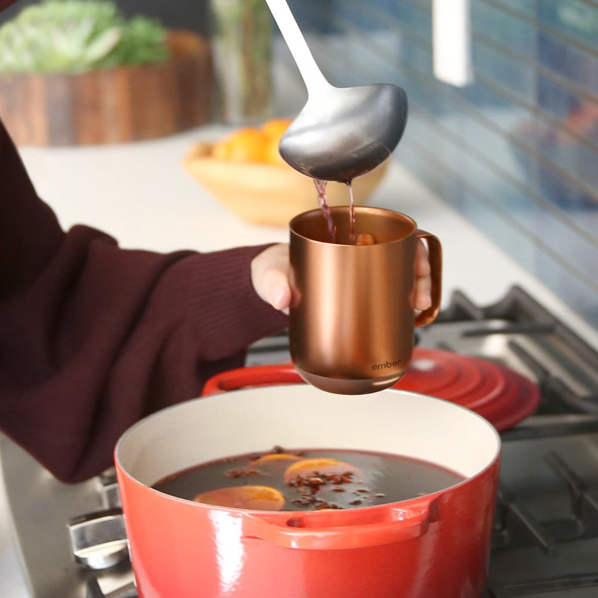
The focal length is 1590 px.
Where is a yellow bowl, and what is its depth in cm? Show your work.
Location: (269, 186)
Opposite edges: (187, 170), (366, 197)
Size in the image = √((366 - 187)² + (197 - 170)²) = 181 px
Physical size ≈ 21.0 cm
Distance from the camera = focal length · physical size / size in the image = 1590 · 21.0 / 181 = 184.5 cm
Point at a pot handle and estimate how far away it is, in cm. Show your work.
Location: (342, 534)
Opposite edges: (244, 536), (436, 518)
Size in the image = √((436 - 244)² + (536 - 518)²) = 193 px
Physical size ≈ 11.0 cm
Distance from the camera = focal length · physical size / size in the image = 1590 · 11.0 / 193 = 90.6 cm
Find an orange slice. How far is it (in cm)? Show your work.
Location: (244, 498)
Opposite edges: (195, 497), (284, 499)
Size in the image = √((284 - 195)² + (499 - 497)²) = 89 px
Physical size ≈ 5.7 cm
Distance from the camera = focal length · physical size / size in the image = 1590 · 5.7 / 89 = 101.8 cm
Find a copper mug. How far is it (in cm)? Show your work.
Location: (357, 298)
Opposite edges: (344, 393), (368, 208)
Size in the image = √((368 - 344)² + (393 - 208)²) = 187 px
Physical size ≈ 11.4 cm
Distance from the camera = focal length · physical size / size in the image = 1590 · 11.4 / 187 = 96.9 cm
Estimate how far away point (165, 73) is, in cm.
232.0
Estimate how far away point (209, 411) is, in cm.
109.8
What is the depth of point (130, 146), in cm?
232.6
